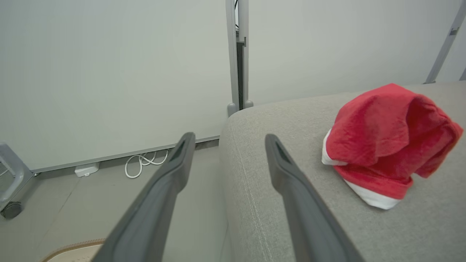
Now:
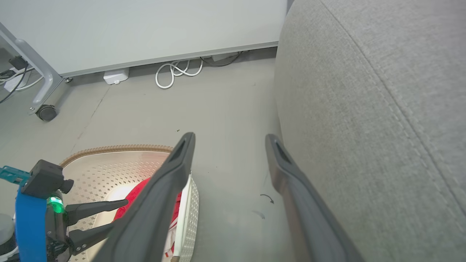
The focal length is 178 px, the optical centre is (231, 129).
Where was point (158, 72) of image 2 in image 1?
[128, 163]
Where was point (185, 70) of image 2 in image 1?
[152, 160]
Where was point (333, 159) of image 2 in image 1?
[235, 232]
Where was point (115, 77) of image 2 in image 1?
[86, 170]
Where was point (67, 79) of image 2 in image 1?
[36, 173]
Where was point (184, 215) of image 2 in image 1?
out of view
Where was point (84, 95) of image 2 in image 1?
[52, 189]
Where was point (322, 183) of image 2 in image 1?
[234, 248]
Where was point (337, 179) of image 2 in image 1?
[236, 244]
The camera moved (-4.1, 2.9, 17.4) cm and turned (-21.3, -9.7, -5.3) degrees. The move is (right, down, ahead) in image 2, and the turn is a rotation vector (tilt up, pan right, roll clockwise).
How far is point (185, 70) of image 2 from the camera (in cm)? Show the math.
Same point in image 1: (152, 160)
Lens distortion: small
With the camera's turn undone = (152, 160) rotated by (21.3, 9.7, 5.3) degrees = (186, 87)
Disparity in y = 87 − 70 = 17 px
Pixels from centre = 87 − 129 = -42 px
Depth = (focal length × move down − pixels from centre × move ahead) ÷ disparity = (178 × 2.9 − (-42) × 17.4) ÷ 17 = (516.2 − (-730.8)) ÷ 17 = 1247 ÷ 17 = 73.4 cm
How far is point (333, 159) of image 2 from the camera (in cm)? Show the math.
Same point in image 1: (235, 232)
Lens distortion: small
With the camera's turn undone = (235, 232) rotated by (21.3, 9.7, 5.3) degrees = (258, 158)
Disparity in x = 258 − 333 = -75 px
Pixels from centre = 258 − 231 = 27 px
Depth = (focal length × move right − pixels from centre × move ahead) ÷ disparity = (178 × (-4.1) − 27 × 17.4) ÷ (-75) = (-729.8 − 469.8) ÷ (-75) = -1199.6 ÷ (-75) = 16.0 cm
